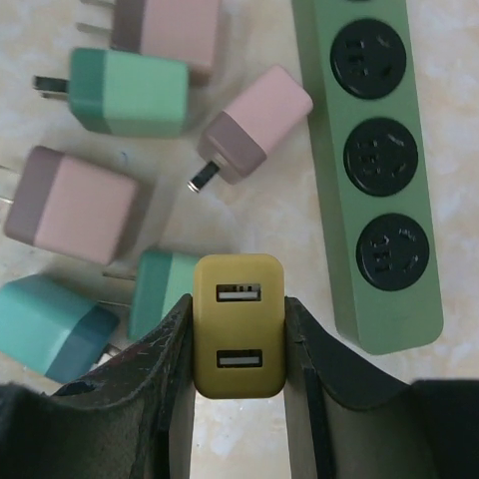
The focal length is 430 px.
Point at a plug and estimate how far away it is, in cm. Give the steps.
Location: (237, 299)
Opposite edges: (237, 254), (239, 397)
Size in pixels = √((239 − 237)² + (397 − 254)²) = 143 px
Physical size ≈ 3.7 cm
Distance from the camera = focal length × physical size / size in pixels = 430 × 3.7 / 143 = 11.1 cm
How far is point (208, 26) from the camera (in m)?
0.185
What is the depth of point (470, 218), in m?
0.244
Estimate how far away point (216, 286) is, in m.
0.116
